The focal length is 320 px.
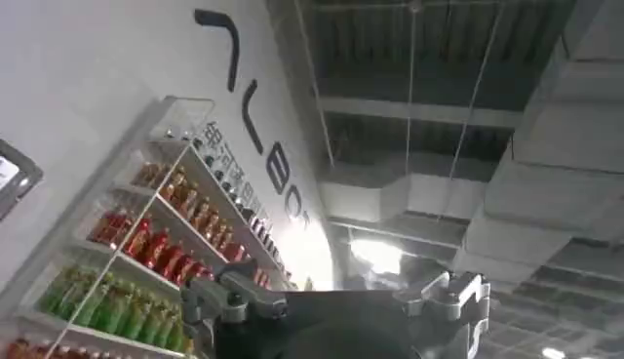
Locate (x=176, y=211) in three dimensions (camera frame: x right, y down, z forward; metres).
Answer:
(-0.760, 0.148, 1.755)

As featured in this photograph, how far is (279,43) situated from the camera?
3014 mm

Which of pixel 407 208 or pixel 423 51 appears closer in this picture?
pixel 423 51

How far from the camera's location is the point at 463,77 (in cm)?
361.7

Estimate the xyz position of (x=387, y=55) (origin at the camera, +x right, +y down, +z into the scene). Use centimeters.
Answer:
(91.3, -160.9, 395.2)

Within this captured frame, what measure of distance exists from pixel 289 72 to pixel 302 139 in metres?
0.91

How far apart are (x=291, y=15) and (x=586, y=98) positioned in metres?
2.59

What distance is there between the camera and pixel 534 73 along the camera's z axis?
341.4 centimetres

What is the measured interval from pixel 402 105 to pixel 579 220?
2367mm

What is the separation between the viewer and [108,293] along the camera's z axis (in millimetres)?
1444

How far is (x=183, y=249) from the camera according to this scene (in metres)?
1.96

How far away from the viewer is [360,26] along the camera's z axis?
3.76 metres

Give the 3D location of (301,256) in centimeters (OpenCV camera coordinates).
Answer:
(-18.7, 106.4, 474.2)

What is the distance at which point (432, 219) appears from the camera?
18.538 ft

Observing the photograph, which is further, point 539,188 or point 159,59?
point 539,188

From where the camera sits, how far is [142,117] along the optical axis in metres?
1.75

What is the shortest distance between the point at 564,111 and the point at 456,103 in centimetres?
109.7

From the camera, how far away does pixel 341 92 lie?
3.89 m

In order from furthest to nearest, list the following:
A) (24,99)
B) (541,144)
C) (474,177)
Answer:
(474,177) → (541,144) → (24,99)

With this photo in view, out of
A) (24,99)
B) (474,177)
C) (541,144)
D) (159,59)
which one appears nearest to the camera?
(24,99)

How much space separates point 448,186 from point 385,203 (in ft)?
3.01

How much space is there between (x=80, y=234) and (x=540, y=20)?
4114mm

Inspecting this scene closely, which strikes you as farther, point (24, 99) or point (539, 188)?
point (539, 188)
